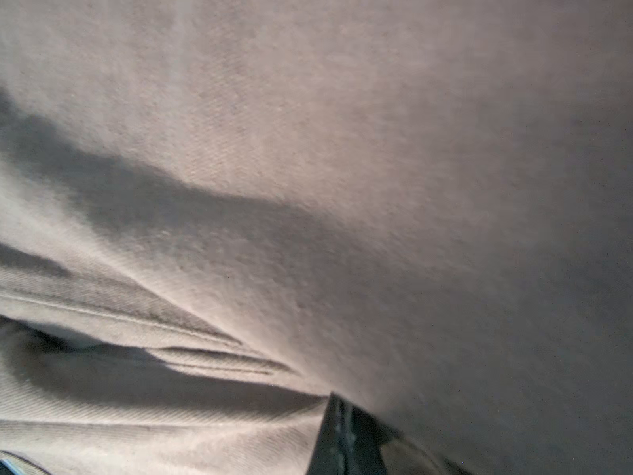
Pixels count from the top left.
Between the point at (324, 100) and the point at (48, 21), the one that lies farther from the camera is the point at (48, 21).
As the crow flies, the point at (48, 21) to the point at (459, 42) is 12.8 centimeters.
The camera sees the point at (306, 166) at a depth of 7.7 centimeters.
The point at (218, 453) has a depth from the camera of 10.6 centimeters.
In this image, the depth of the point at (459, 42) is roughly 6.1 centimeters.
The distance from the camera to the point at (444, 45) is 6.2 centimeters.
